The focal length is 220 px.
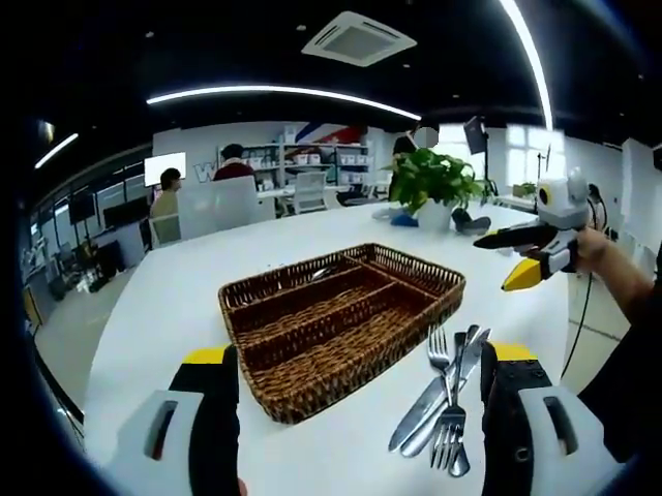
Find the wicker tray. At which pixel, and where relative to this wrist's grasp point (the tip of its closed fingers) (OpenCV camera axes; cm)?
(341,315), offset (-1.1, 3.0, 15.5)

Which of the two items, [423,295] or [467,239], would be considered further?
[467,239]

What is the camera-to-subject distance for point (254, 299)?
358 millimetres

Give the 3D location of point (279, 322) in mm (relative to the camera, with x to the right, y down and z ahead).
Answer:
(-108, 103, 305)

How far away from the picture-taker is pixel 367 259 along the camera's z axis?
502 mm

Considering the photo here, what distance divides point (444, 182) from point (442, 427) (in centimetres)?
67.7

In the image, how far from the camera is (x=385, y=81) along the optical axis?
9.384 feet

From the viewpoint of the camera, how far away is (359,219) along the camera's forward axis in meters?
0.976

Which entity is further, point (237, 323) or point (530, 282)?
point (237, 323)

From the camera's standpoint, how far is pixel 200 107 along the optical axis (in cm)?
283.7

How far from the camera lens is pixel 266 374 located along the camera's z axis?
0.214 m

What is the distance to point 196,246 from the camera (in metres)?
0.710

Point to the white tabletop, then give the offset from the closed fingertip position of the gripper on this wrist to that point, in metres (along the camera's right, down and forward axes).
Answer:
[186, 300], offset (-0.349, 0.047, 0.235)

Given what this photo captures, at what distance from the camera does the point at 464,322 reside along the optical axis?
29.5 centimetres

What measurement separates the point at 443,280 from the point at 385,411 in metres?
0.259

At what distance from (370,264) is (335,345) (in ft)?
0.837

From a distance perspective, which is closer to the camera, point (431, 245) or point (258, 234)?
point (431, 245)

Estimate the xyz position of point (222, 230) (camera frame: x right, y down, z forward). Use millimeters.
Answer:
(-616, -112, 909)

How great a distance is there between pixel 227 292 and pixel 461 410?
0.371 metres
